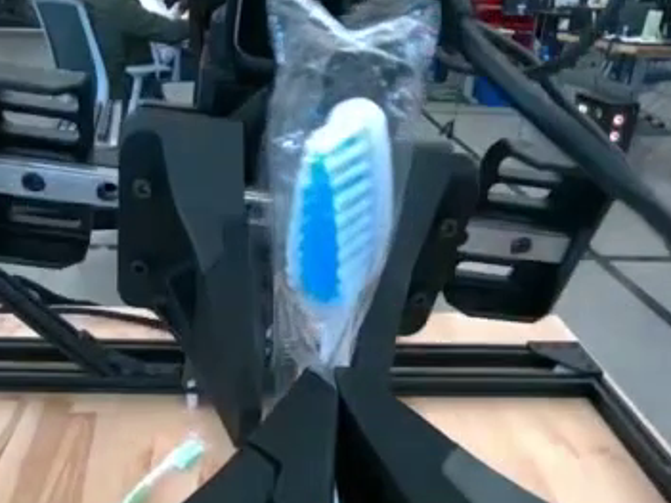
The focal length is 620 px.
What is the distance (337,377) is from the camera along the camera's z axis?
0.326ft

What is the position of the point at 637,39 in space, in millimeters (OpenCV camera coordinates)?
(2455, -1730, 5442)

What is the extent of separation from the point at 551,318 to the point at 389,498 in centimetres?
80.6

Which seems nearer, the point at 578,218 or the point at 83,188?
the point at 83,188

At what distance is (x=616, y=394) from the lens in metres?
0.663

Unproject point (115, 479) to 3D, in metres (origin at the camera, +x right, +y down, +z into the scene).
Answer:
(-0.188, 0.195, 0.504)

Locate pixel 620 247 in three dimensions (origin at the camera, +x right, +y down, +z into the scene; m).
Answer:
(1.574, -0.013, 3.630)

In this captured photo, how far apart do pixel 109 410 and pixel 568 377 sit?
48.0 cm

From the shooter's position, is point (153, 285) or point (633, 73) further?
point (633, 73)

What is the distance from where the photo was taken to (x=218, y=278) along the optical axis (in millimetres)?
132

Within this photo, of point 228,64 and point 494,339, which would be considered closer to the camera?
point 228,64

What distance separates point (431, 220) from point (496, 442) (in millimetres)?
496

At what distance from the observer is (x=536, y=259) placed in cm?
19.7

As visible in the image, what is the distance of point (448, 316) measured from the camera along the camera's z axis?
813 millimetres

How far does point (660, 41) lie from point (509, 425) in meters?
5.540

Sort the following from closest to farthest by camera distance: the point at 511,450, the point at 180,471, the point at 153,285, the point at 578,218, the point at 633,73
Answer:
the point at 153,285
the point at 578,218
the point at 180,471
the point at 511,450
the point at 633,73

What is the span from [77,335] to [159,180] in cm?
49.5

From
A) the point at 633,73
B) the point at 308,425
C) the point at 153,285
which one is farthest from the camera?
the point at 633,73

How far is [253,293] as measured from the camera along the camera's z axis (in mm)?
130

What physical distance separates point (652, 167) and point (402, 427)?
5631mm

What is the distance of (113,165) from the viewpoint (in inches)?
6.59

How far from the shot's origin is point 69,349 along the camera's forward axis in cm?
58.6

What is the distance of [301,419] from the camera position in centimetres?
8.1
